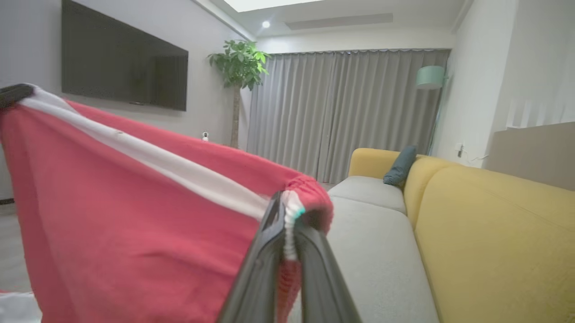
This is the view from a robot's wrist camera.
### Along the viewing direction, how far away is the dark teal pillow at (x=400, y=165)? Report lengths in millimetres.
2098 millimetres

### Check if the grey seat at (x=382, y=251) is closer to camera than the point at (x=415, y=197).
yes

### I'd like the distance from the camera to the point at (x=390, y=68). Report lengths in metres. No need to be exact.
3.17 metres

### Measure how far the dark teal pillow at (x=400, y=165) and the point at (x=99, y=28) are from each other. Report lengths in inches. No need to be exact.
116 inches

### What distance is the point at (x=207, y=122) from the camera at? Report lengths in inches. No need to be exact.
128 inches

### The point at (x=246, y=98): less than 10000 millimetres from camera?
yes

